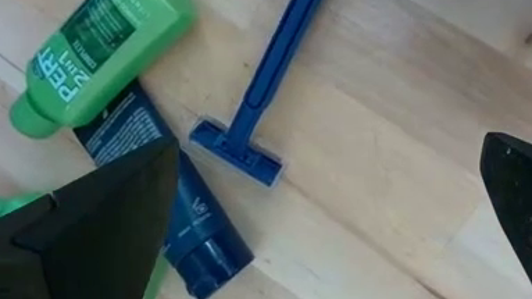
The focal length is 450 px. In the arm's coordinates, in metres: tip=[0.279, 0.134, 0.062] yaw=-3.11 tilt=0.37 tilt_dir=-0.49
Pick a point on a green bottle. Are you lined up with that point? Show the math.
Green bottle: pixel (106, 36)
Going straight down, the gripper lands at: (383, 100)
Offset right in the picture ≈ -0.103 m
Offset up in the picture ≈ 0.024 m
Picture right, in the arm's axes = (cos(yaw), sin(yaw)) = (cos(-3.11), sin(-3.11)) = (-1.000, -0.032)
Picture up, in the arm's axes = (-sin(yaw), cos(yaw)) = (0.032, -1.000)
Move = offset right × picture right + offset up × picture up = -0.103 × (-1.000, -0.032) + 0.024 × (0.032, -1.000) = (0.104, -0.021) m
New position = tip + move = (0.279, 0.134) + (0.104, -0.021) = (0.383, 0.113) m
Length of the move = √(0.104² + (-0.021)²) = 0.106 m
Lined up (within 0.02 m)? 0.106 ≥ 0.02, so no
